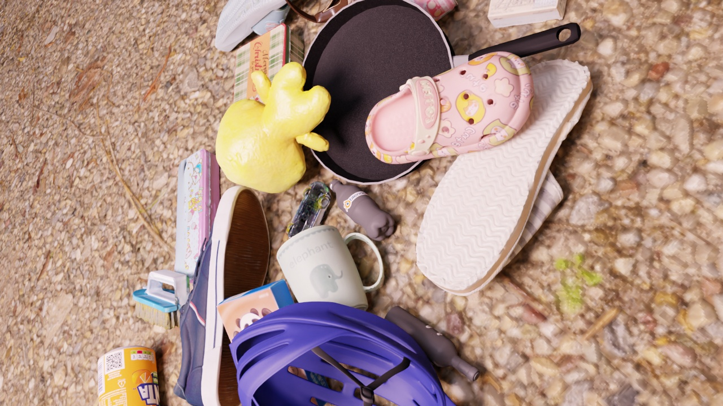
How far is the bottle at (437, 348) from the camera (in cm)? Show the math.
Opposite edges: (394, 307), (473, 381)
Physical size across the view: about 11.2 cm
Size in pixels = sqrt((473 - 394)^2 + (381 - 307)^2) = 108 px
Focal length: about 520 px
Depth = focal length * physical size / size in pixels = 520 * 11.2 / 108 = 53.9 cm
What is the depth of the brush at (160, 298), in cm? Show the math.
Opposite edges: (169, 270), (150, 323)
Physical size across the view: about 8.5 cm
Size in pixels = sqrt((169 - 150)^2 + (323 - 270)^2) = 56 px
Depth = focal length * physical size / size in pixels = 520 * 8.5 / 56 = 78.9 cm
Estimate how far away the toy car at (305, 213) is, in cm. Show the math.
Opposite edges: (318, 181), (291, 237)
Physical size across the view: about 8.2 cm
Size in pixels = sqrt((318 - 291)^2 + (237 - 181)^2) = 62 px
Depth = focal length * physical size / size in pixels = 520 * 8.2 / 62 = 68.8 cm
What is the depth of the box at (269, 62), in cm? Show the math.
Opposite edges: (233, 100), (303, 40)
Physical size across the view: about 14.1 cm
Size in pixels = sqrt((303 - 233)^2 + (100 - 40)^2) = 92 px
Depth = focal length * physical size / size in pixels = 520 * 14.1 / 92 = 79.7 cm
